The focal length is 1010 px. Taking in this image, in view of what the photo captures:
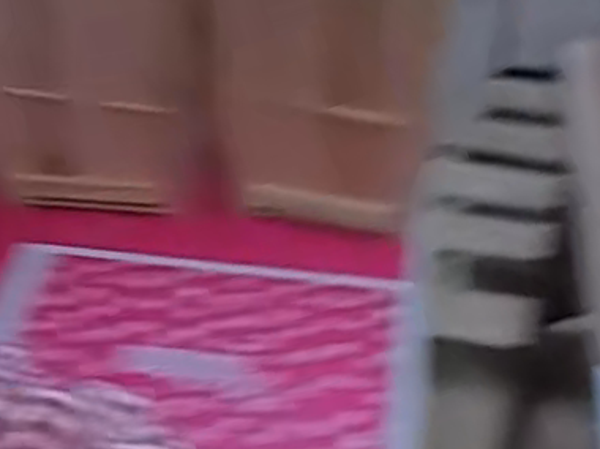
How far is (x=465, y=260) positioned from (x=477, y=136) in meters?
0.232

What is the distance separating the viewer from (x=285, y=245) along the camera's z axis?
43.78 inches

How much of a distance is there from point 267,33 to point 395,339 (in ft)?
1.068

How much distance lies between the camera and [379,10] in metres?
0.910

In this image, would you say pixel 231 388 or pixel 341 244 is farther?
pixel 341 244

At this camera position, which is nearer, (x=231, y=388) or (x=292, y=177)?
(x=231, y=388)

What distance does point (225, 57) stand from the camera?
0.972 metres

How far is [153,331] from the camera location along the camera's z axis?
1.026m

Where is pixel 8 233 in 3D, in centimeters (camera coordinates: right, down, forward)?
(-32.5, 0.8, 117.0)

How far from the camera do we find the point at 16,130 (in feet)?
3.567

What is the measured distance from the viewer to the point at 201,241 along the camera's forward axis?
112.6cm

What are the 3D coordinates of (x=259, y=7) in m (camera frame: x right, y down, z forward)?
(-0.038, -0.202, 0.930)

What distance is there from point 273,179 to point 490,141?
0.684 metres

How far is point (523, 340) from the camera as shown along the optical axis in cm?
143.4

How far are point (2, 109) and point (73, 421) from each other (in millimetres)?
732

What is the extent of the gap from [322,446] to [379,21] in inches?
15.34

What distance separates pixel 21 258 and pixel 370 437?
17.29 inches

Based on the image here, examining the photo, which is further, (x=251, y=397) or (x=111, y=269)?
(x=111, y=269)

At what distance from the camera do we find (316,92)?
3.254 feet

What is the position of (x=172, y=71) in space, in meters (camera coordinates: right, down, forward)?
(-0.124, -0.149, 0.992)

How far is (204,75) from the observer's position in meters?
0.990
